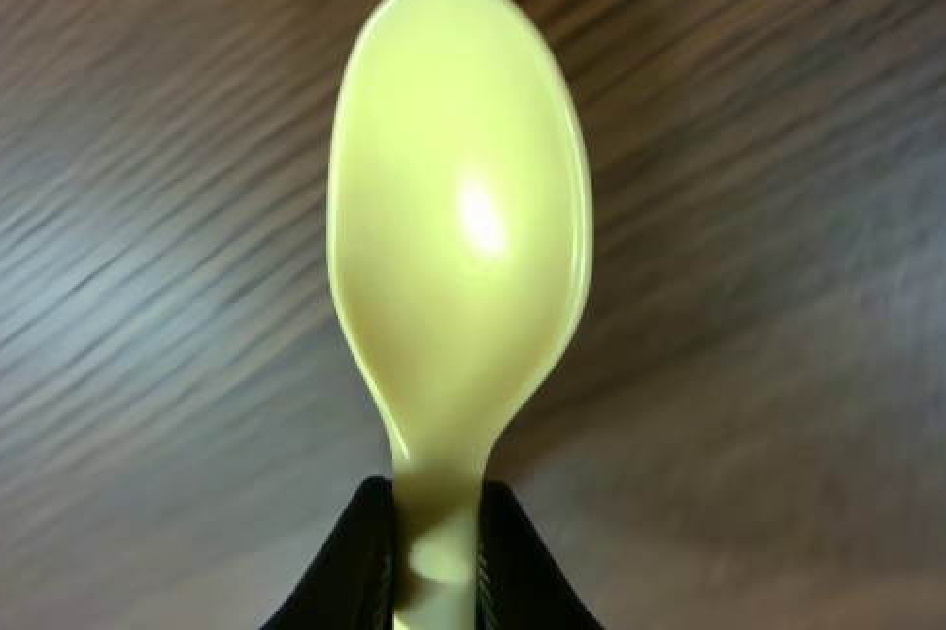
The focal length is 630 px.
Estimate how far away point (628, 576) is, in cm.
10.8
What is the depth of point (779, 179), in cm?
8.4
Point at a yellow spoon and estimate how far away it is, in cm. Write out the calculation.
Pixel: (461, 199)
Edges: (337, 302), (583, 302)
Span in the image = 583 - 337 = 246 px
Physical span ≈ 3.3 cm
Distance = focal length * physical span / span in the image = 630 * 3.3 / 246 = 8.5 cm
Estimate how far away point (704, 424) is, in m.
0.097
